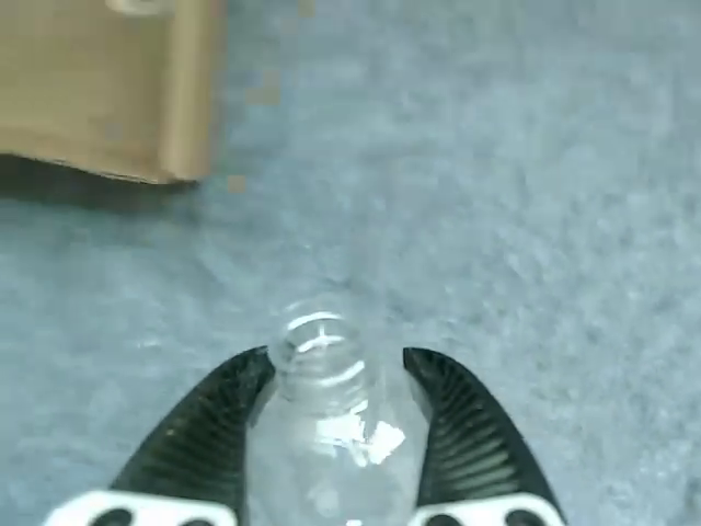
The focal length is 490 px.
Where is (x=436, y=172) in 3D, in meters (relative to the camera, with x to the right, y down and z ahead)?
(0.029, -0.036, 0.193)

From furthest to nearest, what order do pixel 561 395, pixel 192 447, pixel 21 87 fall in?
pixel 561 395 → pixel 21 87 → pixel 192 447

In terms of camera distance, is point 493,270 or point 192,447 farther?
point 493,270

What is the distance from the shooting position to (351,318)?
0.661 feet

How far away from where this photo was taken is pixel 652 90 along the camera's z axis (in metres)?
0.194

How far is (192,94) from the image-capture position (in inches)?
5.83

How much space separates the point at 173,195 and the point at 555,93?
0.152 meters

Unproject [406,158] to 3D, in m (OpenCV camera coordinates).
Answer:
(0.017, -0.041, 0.192)

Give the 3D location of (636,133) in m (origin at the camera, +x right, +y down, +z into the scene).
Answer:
(0.108, -0.052, 0.196)

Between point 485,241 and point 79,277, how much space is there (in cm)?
16.1

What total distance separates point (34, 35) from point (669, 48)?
0.236 m

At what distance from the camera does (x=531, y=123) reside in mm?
192

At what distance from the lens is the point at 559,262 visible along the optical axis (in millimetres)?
203

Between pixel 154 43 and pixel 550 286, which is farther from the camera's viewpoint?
pixel 550 286

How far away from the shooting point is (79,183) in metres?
0.187

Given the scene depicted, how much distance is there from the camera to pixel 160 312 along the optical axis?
0.647 ft

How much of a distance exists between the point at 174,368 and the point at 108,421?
0.035 m

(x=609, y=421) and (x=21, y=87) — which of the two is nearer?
(x=21, y=87)

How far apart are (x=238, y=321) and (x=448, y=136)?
111mm

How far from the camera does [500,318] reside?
0.205m

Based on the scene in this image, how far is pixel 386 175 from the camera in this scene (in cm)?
19.2

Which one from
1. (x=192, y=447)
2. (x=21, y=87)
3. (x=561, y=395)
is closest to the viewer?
(x=192, y=447)

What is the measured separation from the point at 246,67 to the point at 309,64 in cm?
2.3
